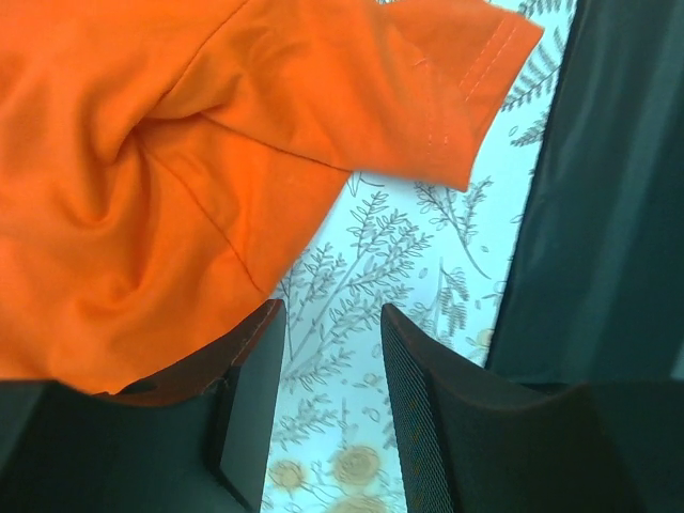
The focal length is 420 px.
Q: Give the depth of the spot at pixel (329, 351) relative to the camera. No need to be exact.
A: 8 in
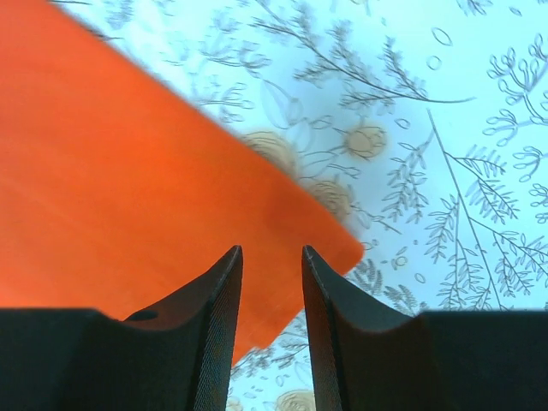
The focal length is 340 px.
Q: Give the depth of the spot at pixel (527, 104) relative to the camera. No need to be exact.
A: 6 in
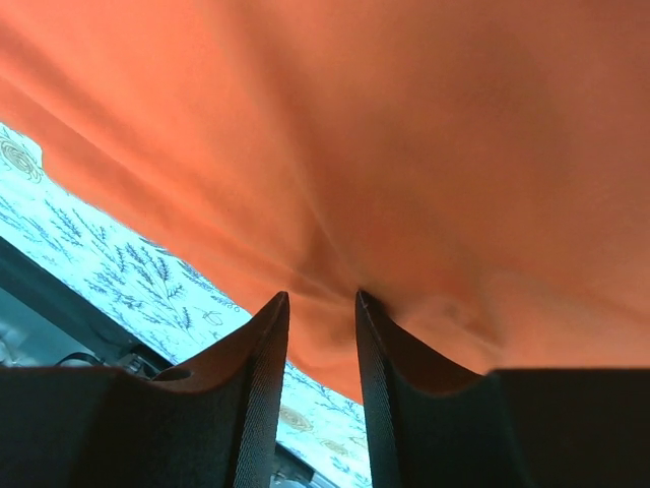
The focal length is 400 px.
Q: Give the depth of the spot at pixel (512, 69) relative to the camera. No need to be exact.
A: 3 in
